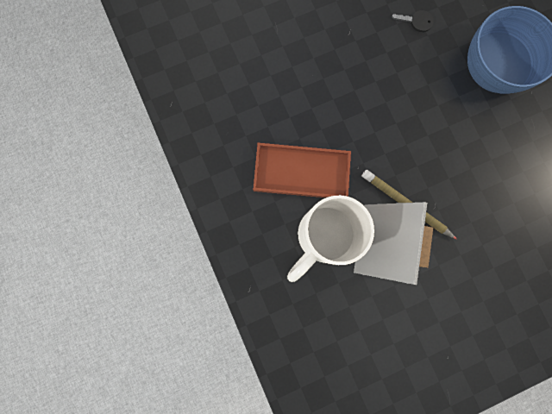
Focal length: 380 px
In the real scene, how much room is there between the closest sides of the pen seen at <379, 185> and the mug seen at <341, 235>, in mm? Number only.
48
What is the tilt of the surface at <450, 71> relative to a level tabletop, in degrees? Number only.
0
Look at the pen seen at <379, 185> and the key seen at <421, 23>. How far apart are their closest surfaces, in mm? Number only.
200
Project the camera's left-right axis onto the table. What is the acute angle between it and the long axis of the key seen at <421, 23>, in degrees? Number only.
9
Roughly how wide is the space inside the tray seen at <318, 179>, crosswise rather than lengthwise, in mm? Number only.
52
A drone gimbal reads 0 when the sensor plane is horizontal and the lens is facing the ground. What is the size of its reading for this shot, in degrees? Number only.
7
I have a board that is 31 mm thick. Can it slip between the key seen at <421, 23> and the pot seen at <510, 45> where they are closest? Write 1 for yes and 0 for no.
1
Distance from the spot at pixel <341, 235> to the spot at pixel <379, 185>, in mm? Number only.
78
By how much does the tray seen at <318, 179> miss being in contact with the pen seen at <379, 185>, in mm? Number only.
16
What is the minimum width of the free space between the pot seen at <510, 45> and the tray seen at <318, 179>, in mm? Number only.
182
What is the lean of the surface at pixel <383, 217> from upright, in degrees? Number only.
27
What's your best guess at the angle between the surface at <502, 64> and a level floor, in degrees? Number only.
0
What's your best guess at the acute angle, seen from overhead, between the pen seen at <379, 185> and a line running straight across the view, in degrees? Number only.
36
